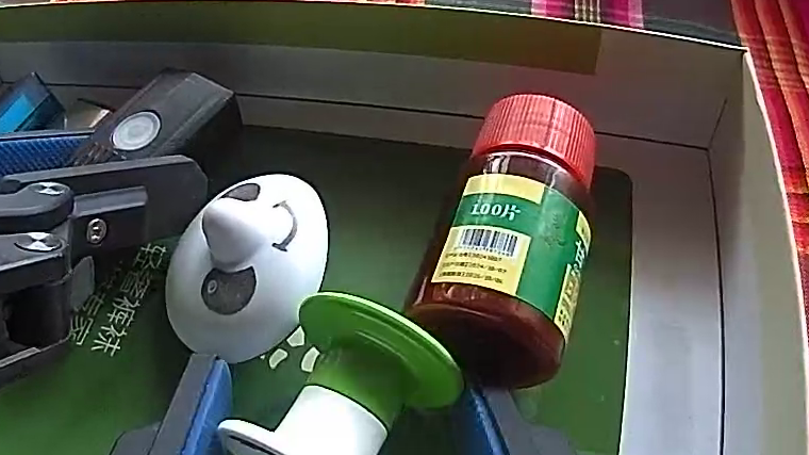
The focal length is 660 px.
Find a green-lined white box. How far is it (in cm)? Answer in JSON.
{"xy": [733, 239], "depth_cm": 13.1}
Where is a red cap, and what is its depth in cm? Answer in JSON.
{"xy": [535, 132], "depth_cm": 13.1}
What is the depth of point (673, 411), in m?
0.118
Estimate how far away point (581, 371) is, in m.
0.128
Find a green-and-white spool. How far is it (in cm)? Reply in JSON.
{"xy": [340, 409], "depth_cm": 10.6}
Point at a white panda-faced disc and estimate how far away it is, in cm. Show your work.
Position in the image: (249, 260)
Endpoints: (194, 353), (300, 179)
Apparent size = √((300 − 194)² + (353 − 179)²) = 204 px
Actual size ≈ 4.3 cm
Distance = focal length × actual size / apparent size = 660 × 4.3 / 204 = 13.9 cm
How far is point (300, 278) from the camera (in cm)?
13.0
